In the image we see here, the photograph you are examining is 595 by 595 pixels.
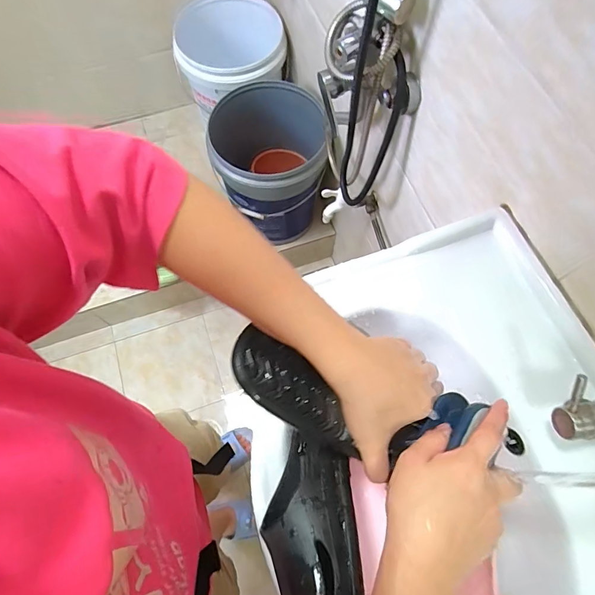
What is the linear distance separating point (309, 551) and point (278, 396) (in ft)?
0.408

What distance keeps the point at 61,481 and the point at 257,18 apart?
1.303 meters

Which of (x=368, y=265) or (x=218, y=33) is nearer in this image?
(x=368, y=265)

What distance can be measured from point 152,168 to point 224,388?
3.586ft

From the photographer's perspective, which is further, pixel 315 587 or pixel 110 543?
pixel 315 587

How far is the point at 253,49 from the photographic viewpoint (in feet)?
4.048

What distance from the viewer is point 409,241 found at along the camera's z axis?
1.568 feet

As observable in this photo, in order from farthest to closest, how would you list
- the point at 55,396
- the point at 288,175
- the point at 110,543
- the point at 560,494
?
the point at 288,175, the point at 560,494, the point at 55,396, the point at 110,543

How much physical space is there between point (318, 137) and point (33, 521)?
120.0 centimetres

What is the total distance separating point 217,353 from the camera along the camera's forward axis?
51.41 inches

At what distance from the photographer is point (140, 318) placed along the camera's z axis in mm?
1323

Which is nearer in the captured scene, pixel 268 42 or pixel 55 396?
pixel 55 396

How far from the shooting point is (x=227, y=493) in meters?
1.111

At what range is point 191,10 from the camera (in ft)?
3.544

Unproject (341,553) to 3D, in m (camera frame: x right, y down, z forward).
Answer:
(0.033, 0.195, 0.296)

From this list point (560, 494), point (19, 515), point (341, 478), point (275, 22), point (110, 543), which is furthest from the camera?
point (275, 22)

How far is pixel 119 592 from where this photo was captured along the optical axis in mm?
225

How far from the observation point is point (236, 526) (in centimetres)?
104.1

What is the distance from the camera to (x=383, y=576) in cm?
23.2

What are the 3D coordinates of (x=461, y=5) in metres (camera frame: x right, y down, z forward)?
(0.201, -0.359, 0.475)

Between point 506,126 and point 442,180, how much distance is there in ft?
0.546

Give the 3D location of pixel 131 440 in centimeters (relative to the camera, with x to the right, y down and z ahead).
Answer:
(-12.6, 10.9, 29.6)

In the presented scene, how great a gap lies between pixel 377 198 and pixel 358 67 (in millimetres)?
344
